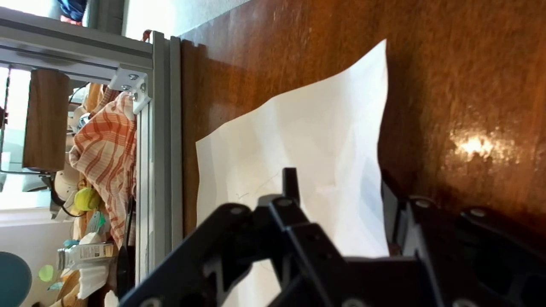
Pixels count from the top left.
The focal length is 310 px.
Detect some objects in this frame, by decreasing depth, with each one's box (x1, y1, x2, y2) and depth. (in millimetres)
yellow-green ball: [74, 188, 101, 211]; 879 mm
clear plastic bottle: [58, 243, 115, 270]; 679 mm
orange checkered cloth: [70, 93, 136, 246]; 613 mm
aluminum profile frame: [0, 8, 183, 284]; 427 mm
brown wooden block: [22, 70, 70, 172]; 355 mm
dark teal round object: [0, 252, 32, 307]; 344 mm
white paper sheet: [196, 41, 388, 307]; 216 mm

